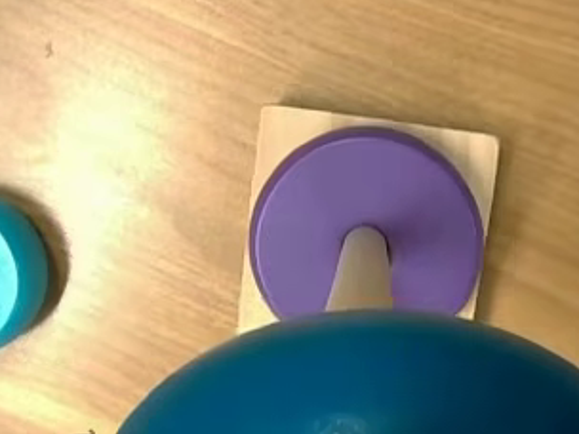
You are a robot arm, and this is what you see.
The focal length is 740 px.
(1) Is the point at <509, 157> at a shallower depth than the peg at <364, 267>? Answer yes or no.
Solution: no
